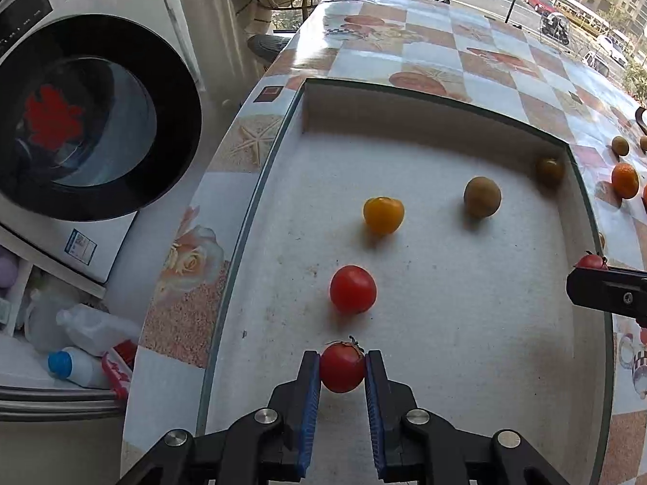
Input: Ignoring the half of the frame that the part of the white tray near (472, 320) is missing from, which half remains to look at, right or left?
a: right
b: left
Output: a
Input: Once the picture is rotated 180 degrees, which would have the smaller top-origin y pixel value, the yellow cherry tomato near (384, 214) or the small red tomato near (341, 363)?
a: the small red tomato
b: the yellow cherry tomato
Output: a
